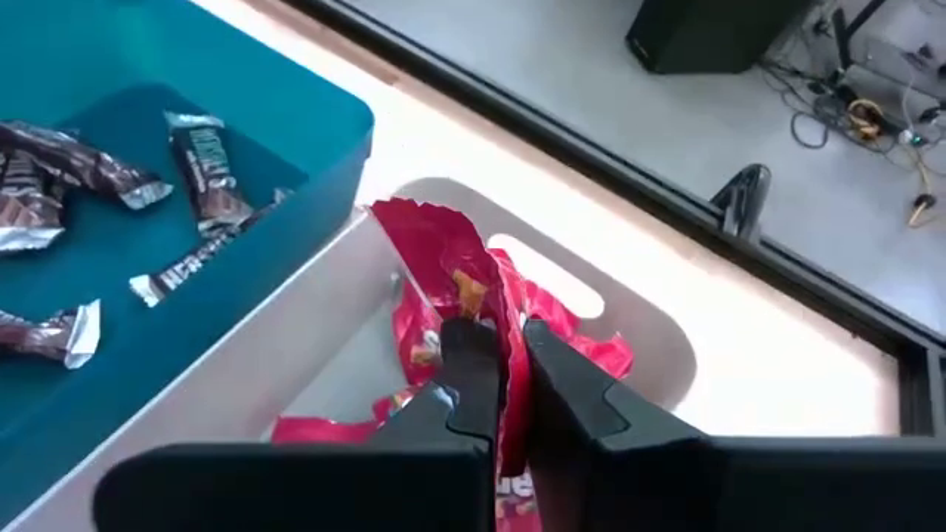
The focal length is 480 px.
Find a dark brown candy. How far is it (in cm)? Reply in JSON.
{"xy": [222, 209], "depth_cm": 25.0}
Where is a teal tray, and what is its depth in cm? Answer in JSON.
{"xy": [110, 59], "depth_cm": 28.0}
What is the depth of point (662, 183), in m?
0.335
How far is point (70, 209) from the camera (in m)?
0.244
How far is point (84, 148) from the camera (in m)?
0.235
